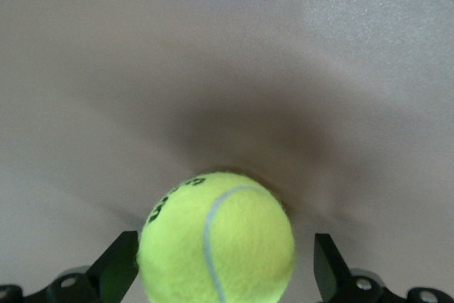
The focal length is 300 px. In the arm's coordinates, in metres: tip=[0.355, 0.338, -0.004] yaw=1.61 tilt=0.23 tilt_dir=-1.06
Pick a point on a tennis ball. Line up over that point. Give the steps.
Tennis ball: pixel (218, 243)
Going straight down, the gripper lands at: (232, 233)
Gap right in the picture ≈ 0.009 m (measured parallel to the ground, though from here the point appears left of the landing spot)
Gap up in the picture ≈ 0.032 m (measured parallel to the ground, though from here the point appears below the landing spot)
Picture right, in the arm's axes = (cos(yaw), sin(yaw)) = (cos(1.61), sin(1.61)) = (-0.039, 0.999)
Picture up, in the arm's axes = (-sin(yaw), cos(yaw)) = (-0.999, -0.039)
Move = gap right · picture right + gap up · picture up = 0.009 · (-0.039, 0.999) + 0.032 · (-0.999, -0.039) = (-0.032, 0.008) m
New position = tip + move = (0.355, 0.338) + (-0.032, 0.008) = (0.323, 0.346) m
Length of the move = √((-0.032)² + 0.008²) = 0.033 m
Already lined up (within 0.02 m)? 0.033 ≥ 0.02, so no
